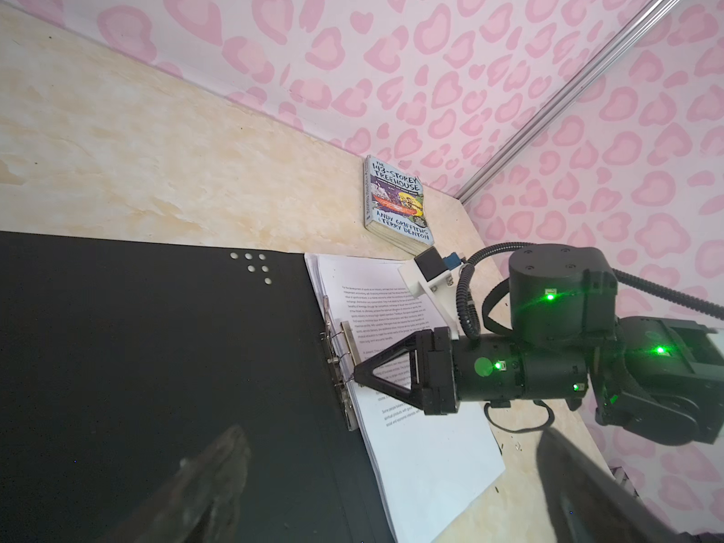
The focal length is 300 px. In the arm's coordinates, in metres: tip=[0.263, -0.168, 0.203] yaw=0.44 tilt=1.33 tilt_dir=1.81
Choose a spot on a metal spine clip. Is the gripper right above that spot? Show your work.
Metal spine clip: at (332, 357)
Going straight down, the gripper lands at: (205, 531)
Gap right in the image ≈ 0.073 m
Gap up in the image ≈ 0.144 m
Image right, in the arm's axes = (cos(yaw), sin(yaw)) = (cos(0.44), sin(0.44)) = (0.905, 0.426)
Image up, in the arm's axes = (-sin(yaw), cos(yaw)) = (-0.426, 0.905)
Move = gap right × image right + gap up × image up = 0.073 × (0.905, 0.426) + 0.144 × (-0.426, 0.905) = (0.005, 0.161) m
New position = tip + move = (0.263, -0.168) + (0.005, 0.161) = (0.268, -0.007) m
Length of the move = √(0.005² + 0.161²) = 0.161 m
Lined up (within 0.02 m)? 0.161 ≥ 0.02, so no
